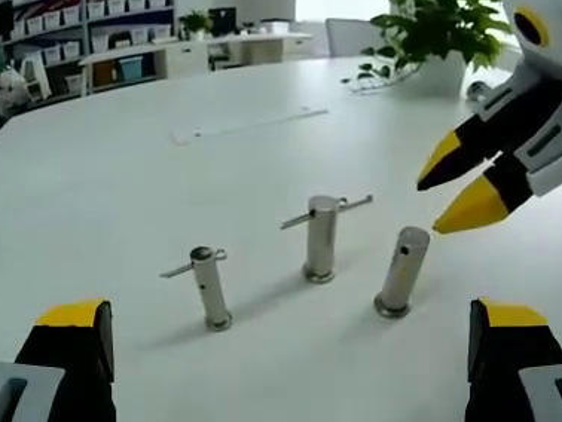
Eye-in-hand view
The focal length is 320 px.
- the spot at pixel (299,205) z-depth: 315 millimetres
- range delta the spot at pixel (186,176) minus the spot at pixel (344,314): 163 millimetres
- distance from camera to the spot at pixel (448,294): 209 millimetres
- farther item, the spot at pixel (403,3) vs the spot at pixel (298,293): The spot at pixel (403,3)
